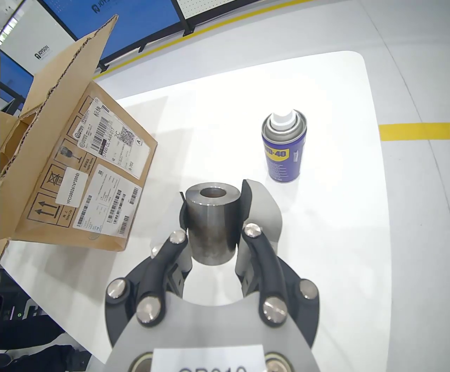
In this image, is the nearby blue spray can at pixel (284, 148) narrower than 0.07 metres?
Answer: Yes
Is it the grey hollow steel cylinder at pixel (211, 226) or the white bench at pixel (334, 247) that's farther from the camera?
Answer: white bench
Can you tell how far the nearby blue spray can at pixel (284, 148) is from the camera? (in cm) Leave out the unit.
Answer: 17.3
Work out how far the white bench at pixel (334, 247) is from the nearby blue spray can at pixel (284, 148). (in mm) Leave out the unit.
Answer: 127
